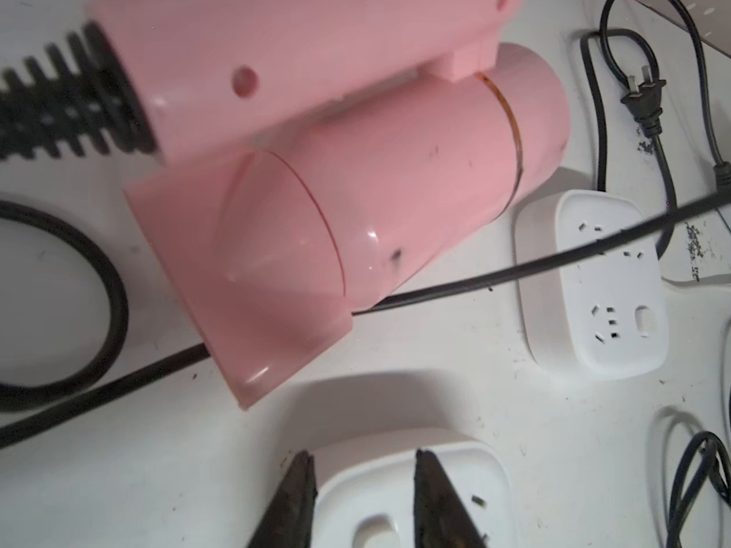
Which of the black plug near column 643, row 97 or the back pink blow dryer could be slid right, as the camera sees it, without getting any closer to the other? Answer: The black plug
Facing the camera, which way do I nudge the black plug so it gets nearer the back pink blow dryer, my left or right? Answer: Right
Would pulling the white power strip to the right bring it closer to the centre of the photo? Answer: No
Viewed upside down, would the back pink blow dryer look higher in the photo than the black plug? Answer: Yes
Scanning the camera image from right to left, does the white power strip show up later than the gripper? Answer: No
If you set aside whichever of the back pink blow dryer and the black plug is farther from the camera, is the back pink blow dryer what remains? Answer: Yes
